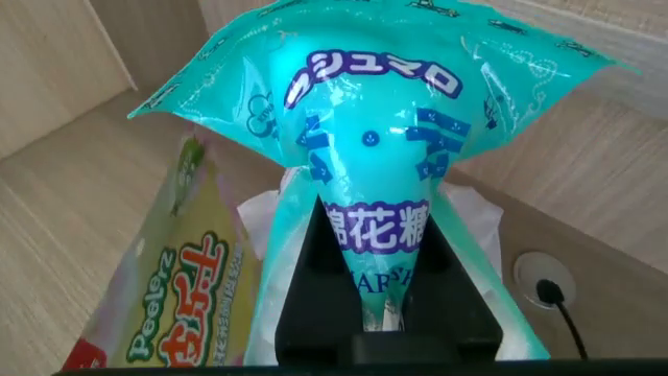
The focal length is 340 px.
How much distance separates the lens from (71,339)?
29.1 centimetres

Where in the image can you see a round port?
(543,282)

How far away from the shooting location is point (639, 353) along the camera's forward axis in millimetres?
320

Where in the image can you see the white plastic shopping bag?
(266,214)
